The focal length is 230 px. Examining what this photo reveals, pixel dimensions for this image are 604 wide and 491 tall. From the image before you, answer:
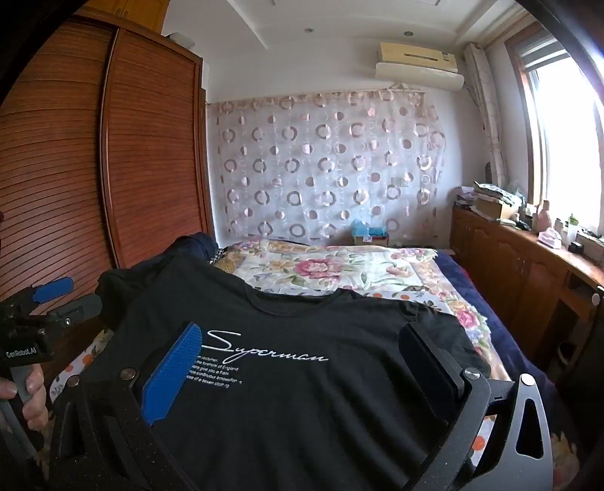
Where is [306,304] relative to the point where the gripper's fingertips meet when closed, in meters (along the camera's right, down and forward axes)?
(0.010, 0.051, 0.305)

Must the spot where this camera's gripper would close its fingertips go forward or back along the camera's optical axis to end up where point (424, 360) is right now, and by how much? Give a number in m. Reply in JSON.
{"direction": "back", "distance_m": 0.052}

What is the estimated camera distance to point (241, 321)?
0.385 meters

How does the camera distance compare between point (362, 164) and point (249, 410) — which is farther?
point (362, 164)

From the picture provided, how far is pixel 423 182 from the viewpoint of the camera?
177.2 centimetres

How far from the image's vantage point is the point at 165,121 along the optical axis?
0.864m

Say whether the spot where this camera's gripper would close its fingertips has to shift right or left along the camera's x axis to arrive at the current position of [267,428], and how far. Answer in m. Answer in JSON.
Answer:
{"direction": "left", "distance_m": 0.035}

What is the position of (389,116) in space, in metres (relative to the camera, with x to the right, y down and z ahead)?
(0.763, -1.208, 1.644)

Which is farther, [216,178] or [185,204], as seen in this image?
[216,178]

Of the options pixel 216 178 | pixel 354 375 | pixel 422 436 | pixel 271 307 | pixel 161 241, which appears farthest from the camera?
pixel 216 178

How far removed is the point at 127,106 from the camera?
0.608 metres

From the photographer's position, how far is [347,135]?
1780 mm

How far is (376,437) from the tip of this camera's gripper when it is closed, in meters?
0.166

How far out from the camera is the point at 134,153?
0.727 m

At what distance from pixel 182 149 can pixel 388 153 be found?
1590 mm

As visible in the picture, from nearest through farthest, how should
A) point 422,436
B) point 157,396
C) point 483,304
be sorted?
point 157,396 < point 422,436 < point 483,304

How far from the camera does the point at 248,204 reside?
2.126m

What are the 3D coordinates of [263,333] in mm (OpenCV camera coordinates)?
(-58, 121, 357)

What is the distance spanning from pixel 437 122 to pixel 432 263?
53.96 inches

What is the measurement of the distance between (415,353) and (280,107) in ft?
7.192

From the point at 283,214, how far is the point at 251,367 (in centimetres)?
190.5

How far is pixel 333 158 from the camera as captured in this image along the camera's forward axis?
6.142ft

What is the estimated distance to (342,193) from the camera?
6.452 feet

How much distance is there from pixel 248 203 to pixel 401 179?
1404 millimetres

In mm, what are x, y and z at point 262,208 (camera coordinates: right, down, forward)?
(-353, -451, 2125)

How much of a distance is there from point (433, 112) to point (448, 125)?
0.585 ft
